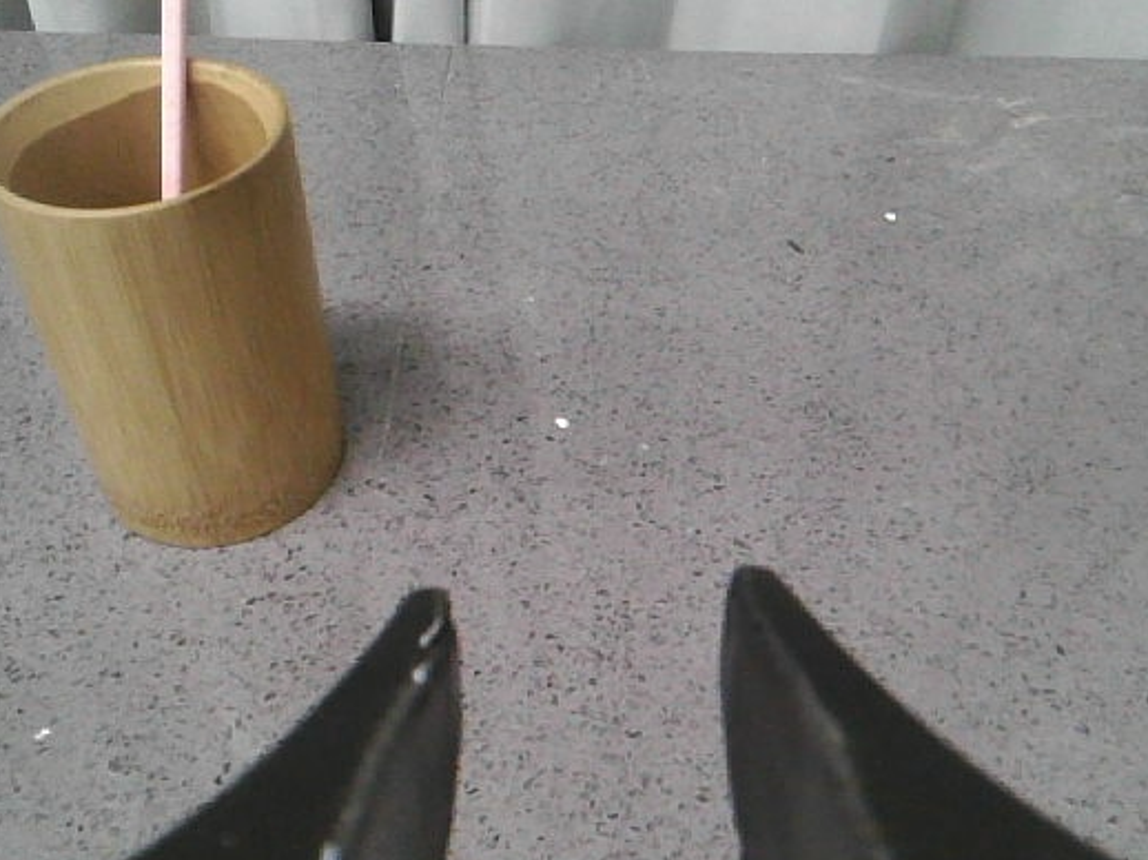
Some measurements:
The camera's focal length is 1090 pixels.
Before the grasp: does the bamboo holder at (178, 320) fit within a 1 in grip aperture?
nope

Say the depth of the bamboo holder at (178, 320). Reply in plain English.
The bamboo holder at (178, 320) appears at a camera distance of 28.4 cm.

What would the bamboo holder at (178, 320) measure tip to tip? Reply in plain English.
Judging from the image, the bamboo holder at (178, 320) is about 14.8 cm long.

